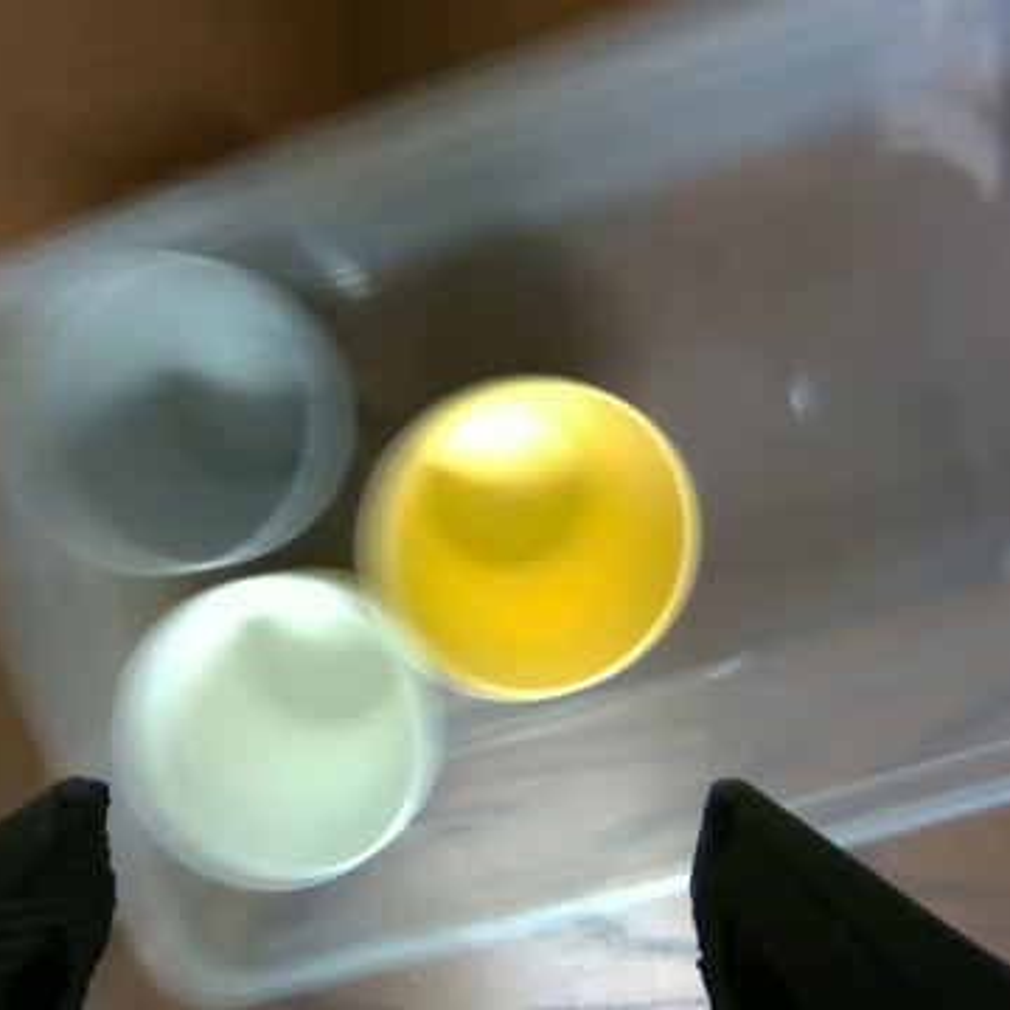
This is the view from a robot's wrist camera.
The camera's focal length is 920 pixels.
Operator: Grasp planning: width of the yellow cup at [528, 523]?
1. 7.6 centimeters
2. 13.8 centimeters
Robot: 1
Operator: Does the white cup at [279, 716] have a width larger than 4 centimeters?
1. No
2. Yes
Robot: 2
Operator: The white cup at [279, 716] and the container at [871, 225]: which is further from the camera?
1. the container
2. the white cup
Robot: 1
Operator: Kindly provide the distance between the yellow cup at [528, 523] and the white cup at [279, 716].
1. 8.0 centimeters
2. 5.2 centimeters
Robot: 1
